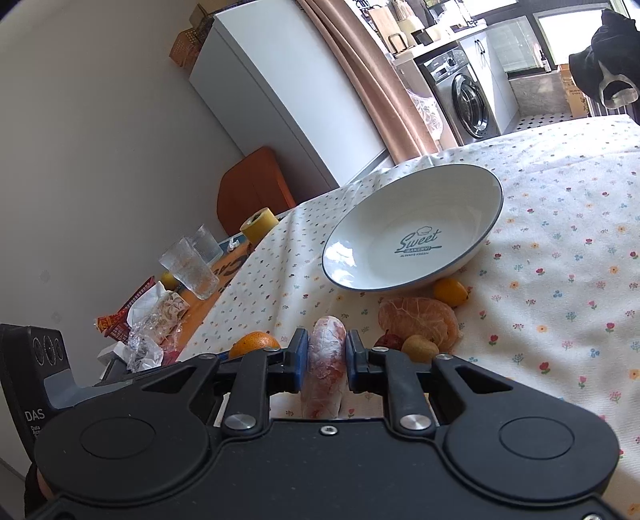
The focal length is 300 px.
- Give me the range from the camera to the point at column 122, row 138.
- 106.3 cm
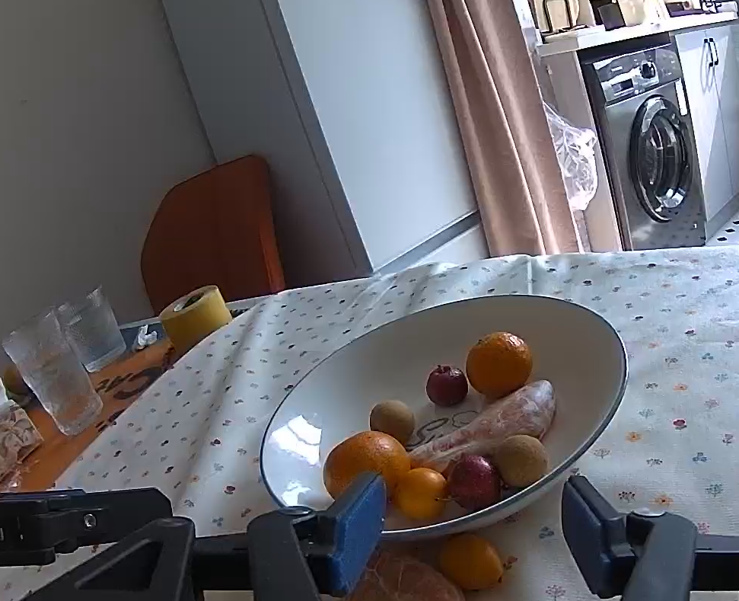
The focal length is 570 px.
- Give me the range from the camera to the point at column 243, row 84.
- 117.6 cm
